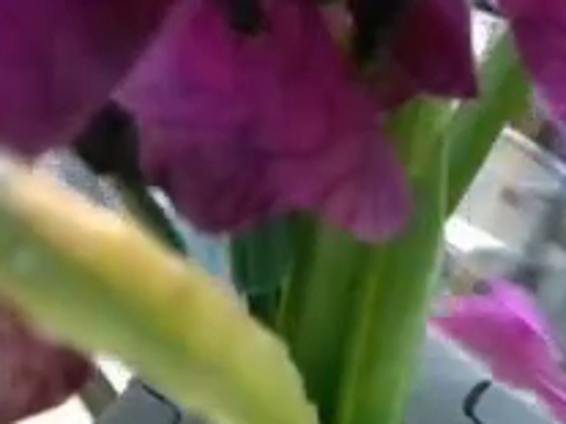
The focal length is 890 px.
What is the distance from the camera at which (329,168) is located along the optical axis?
2.73 inches

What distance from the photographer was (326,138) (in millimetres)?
68

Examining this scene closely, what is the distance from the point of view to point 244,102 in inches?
2.58

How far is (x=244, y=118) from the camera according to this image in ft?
0.217

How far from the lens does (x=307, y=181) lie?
7.0 cm

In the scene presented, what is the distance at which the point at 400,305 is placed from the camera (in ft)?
0.251

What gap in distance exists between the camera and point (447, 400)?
0.240 ft
